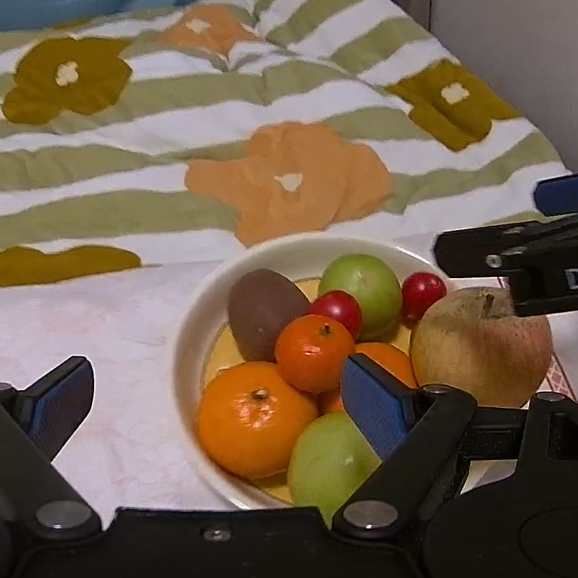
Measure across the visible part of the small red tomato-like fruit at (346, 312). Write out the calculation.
Physical size ~ 2.7 cm
Edges: (318, 297), (362, 321)
Apparent size = sqrt((362 - 318)**2 + (321 - 297)**2) = 50 px
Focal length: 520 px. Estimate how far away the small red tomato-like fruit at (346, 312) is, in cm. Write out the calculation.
Depth = focal length * physical size / apparent size = 520 * 2.7 / 50 = 28.1 cm
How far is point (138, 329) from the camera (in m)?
0.334
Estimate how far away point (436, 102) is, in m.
0.815
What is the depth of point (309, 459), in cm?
20.7
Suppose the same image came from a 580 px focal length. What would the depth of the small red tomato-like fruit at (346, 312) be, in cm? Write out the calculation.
Depth = focal length * physical size / apparent size = 580 * 2.7 / 50 = 31.3 cm
